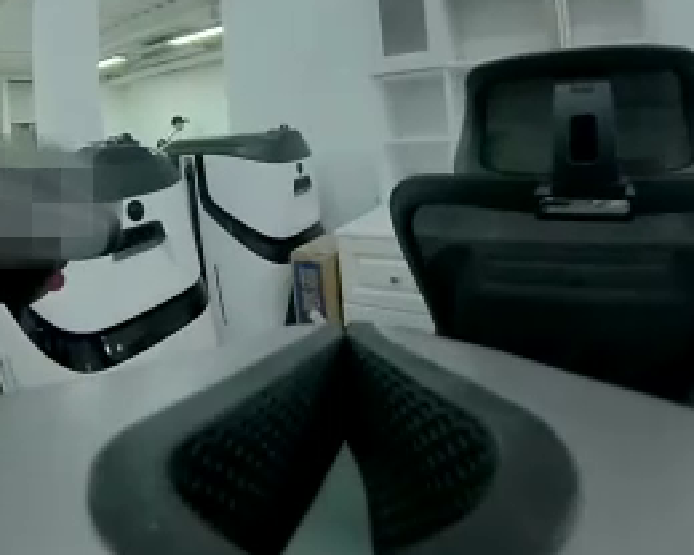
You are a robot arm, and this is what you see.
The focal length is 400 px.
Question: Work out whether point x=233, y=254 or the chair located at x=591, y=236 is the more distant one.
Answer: The farther one is point x=233, y=254.

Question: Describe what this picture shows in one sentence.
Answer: A gripper with dark textured fingers is in the foreground of an indoor room, with a black office chair on the right, white and dark machines on the left, and white shelves and drawers behind.

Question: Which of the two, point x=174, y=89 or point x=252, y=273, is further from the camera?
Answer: Point x=174, y=89 lies farther out.

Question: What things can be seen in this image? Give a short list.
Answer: Gripper fingers, black office chair, white and dark machines, white shelves, drawers, cardboard box

